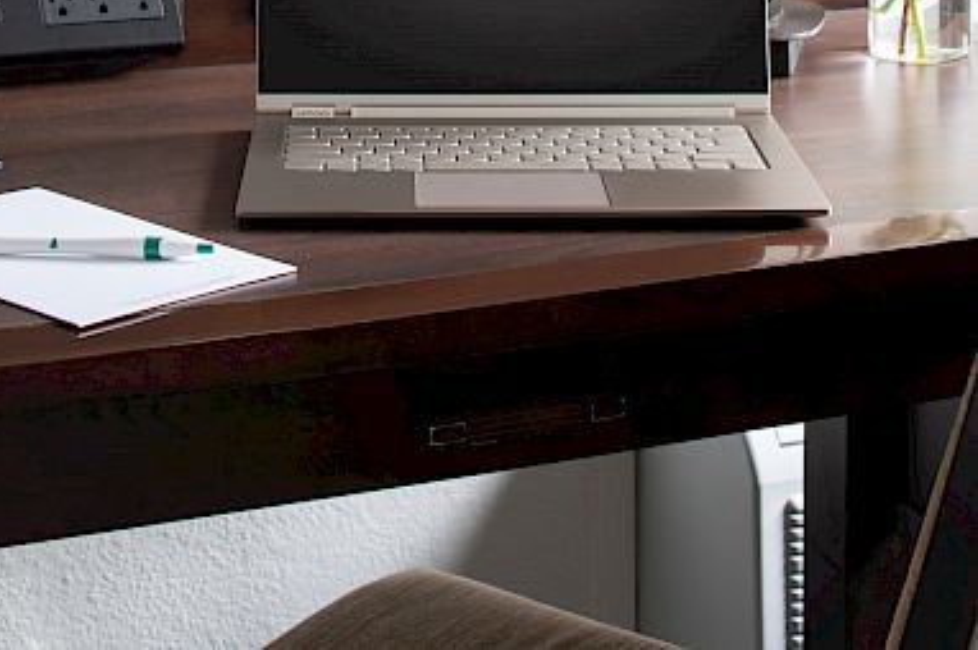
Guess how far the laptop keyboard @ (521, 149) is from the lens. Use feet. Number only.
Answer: 7.1
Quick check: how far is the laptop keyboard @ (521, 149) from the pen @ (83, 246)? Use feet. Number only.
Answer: 1.0
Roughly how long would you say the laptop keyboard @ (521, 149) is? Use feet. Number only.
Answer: 0.9
